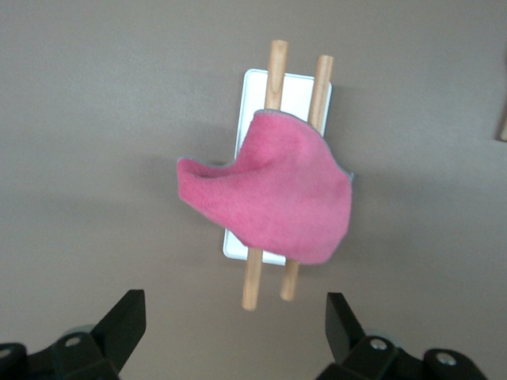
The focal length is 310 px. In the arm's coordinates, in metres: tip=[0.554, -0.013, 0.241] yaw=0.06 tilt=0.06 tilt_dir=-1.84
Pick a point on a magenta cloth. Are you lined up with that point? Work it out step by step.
Magenta cloth: pixel (282, 197)
Spot straight below the gripper: (246, 246)
Offset right in the image ≈ 0.032 m
Offset up in the image ≈ 0.044 m
Image right, in the arm's axes = (cos(yaw), sin(yaw)) = (cos(0.06), sin(0.06)) = (0.998, 0.060)
Image up, in the arm's axes = (-sin(yaw), cos(yaw)) = (-0.060, 0.998)
Move = offset right × image right + offset up × image up = 0.032 × (0.998, 0.060) + 0.044 × (-0.060, 0.998) = (0.029, 0.046) m
Target = tip + move = (0.554, -0.013) + (0.029, 0.046) = (0.583, 0.033) m
Length of the move = √(0.029² + 0.046²) = 0.054 m
Lined up (within 0.02 m)? 0.054 ≥ 0.02, so no
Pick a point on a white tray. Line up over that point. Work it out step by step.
White tray: pixel (298, 86)
Spot straight below the gripper: (246, 246)
Offset right in the image ≈ 0.061 m
Offset up in the image ≈ 0.161 m
Image right, in the arm's axes = (cos(yaw), sin(yaw)) = (cos(0.06), sin(0.06)) = (0.998, 0.060)
Image up, in the arm's axes = (-sin(yaw), cos(yaw)) = (-0.060, 0.998)
Move = offset right × image right + offset up × image up = 0.061 × (0.998, 0.060) + 0.161 × (-0.060, 0.998) = (0.051, 0.164) m
Target = tip + move = (0.554, -0.013) + (0.051, 0.164) = (0.605, 0.151) m
Length of the move = √(0.051² + 0.164²) = 0.172 m
Lined up before the move (within 0.02 m)? 0.172 ≥ 0.02, so no
